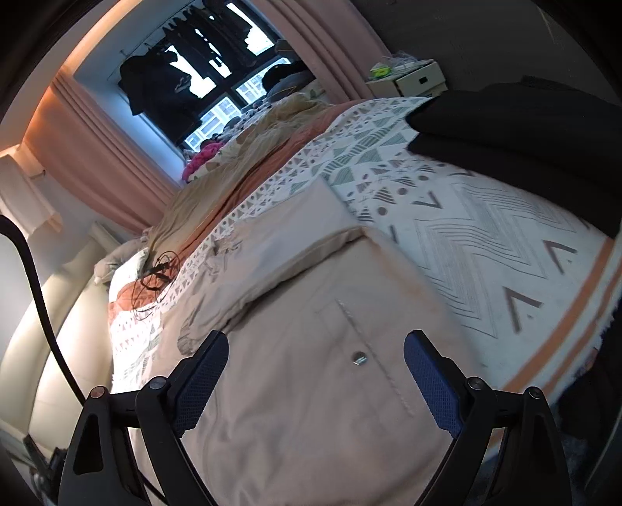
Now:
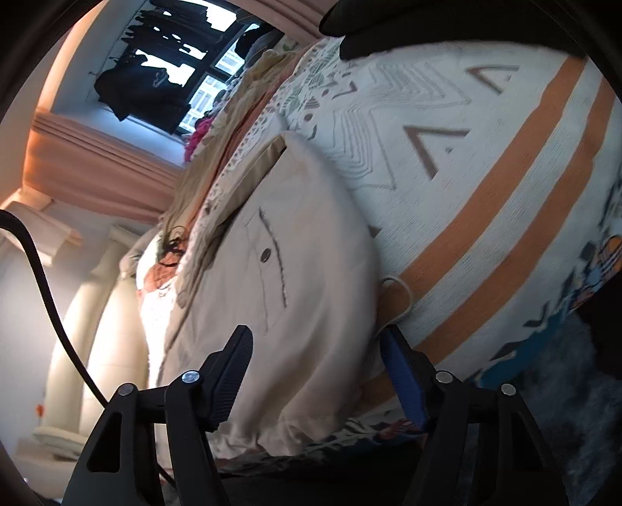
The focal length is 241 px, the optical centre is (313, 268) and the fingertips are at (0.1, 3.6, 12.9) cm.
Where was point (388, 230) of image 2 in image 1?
[490, 368]
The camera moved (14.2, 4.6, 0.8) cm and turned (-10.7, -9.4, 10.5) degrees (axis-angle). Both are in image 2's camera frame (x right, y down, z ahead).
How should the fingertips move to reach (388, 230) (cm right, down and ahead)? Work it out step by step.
Match in image 1: (490, 368)
Lens distortion: too large to triangulate
Depth ≈ 12.3 cm
Right of the camera ≈ 4.0 cm
Down from the camera ≈ -2.0 cm
From the fingertips = (right, down, depth) - fingertips = (4.0, -2.0, 12.3) - (0.1, 3.6, 12.9) = (3.9, -5.6, -0.6) cm
If I closed now, would that point be between the fingertips? no
